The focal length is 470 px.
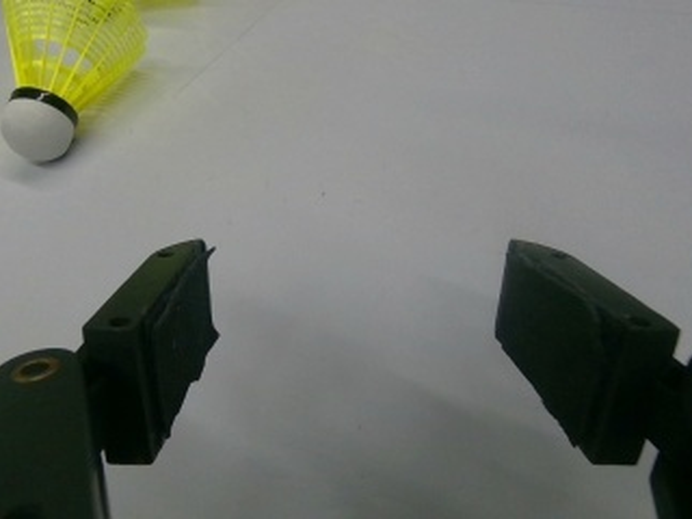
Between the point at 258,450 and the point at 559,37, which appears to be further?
the point at 559,37

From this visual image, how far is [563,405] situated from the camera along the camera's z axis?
82 millimetres

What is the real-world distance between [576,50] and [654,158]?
0.075 meters

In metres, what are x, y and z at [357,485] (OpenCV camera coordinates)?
(0.003, 0.052, 0.108)

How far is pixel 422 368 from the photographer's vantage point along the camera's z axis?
125 millimetres

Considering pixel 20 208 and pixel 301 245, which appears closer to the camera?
pixel 301 245

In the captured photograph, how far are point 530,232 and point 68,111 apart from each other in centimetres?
18.1

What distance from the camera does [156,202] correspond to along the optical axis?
0.172 metres

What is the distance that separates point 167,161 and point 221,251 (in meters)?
0.058

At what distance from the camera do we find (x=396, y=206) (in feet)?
0.532

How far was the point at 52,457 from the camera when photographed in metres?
0.047

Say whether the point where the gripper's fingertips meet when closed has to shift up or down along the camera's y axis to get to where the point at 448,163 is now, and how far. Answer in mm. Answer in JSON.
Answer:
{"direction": "up", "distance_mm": 42}

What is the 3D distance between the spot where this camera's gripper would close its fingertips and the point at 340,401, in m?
0.031

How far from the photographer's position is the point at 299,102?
0.206 meters

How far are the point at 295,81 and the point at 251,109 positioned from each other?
2.7cm

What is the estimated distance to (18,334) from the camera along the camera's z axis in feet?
0.453

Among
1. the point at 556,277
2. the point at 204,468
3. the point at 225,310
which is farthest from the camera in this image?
the point at 225,310

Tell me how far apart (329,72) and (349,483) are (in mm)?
178

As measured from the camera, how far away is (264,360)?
128 mm

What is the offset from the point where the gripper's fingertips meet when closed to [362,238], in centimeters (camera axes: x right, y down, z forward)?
(0.3, -1.3, 4.2)

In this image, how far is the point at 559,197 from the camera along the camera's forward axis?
16.1cm

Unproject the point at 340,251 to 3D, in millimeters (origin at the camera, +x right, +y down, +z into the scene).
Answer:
(-2, -2, 151)

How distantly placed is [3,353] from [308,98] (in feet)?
0.494

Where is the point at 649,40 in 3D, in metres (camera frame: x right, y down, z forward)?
(0.136, -0.099, 0.218)

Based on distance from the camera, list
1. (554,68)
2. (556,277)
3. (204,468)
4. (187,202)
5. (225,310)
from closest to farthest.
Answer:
(556,277), (204,468), (225,310), (187,202), (554,68)

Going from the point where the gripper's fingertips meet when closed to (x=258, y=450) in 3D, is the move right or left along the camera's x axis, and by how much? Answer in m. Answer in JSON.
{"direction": "left", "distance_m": 0.023}

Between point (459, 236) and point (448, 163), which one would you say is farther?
point (448, 163)
